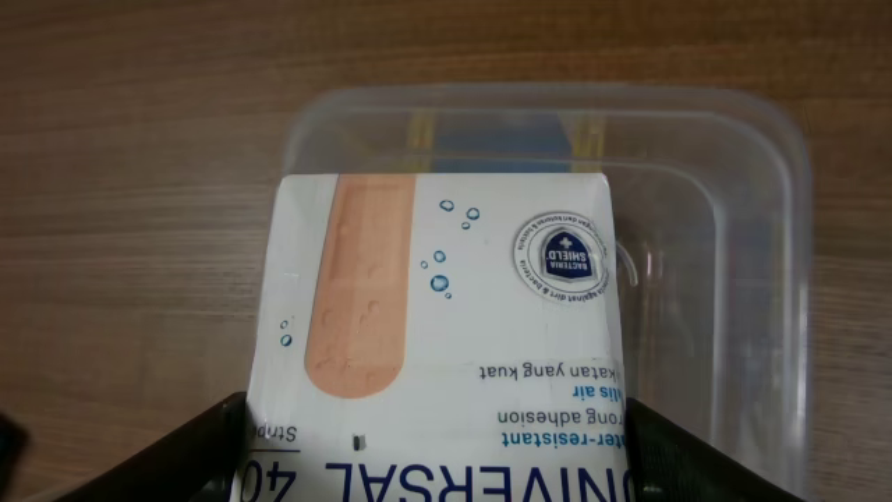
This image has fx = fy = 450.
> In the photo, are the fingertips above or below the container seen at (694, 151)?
below
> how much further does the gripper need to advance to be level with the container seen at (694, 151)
approx. 0.130 meters
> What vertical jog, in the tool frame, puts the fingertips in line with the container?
0.028 meters up
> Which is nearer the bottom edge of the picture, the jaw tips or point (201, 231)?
the jaw tips
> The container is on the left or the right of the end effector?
right
